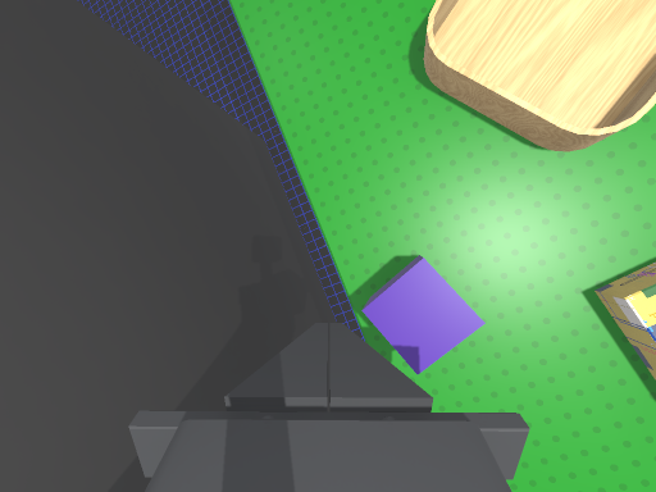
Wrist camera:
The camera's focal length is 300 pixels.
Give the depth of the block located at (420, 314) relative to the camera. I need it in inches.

6.3 inches from the camera.

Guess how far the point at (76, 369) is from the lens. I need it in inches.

11.7 inches, roughly.

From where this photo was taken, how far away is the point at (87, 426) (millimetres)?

The depth is 287 millimetres.

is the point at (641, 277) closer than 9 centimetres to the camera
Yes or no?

no

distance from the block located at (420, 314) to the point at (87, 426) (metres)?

Close to 0.335 metres.

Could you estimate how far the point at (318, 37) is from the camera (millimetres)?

Somewhere near 221 millimetres.

